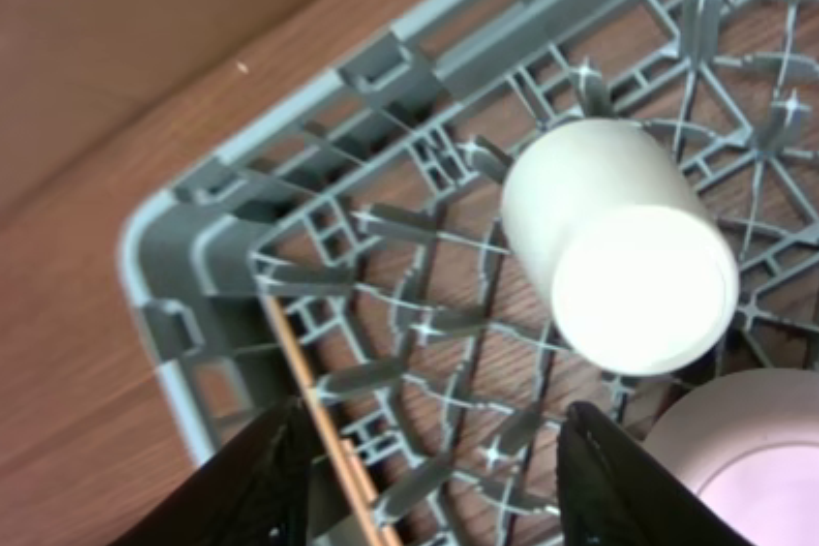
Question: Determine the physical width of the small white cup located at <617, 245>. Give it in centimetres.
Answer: Roughly 5.5 centimetres.

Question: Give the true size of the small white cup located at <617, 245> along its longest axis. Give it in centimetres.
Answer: I'd say 8.7 centimetres.

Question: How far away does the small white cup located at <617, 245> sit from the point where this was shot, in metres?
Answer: 0.195 metres, roughly.

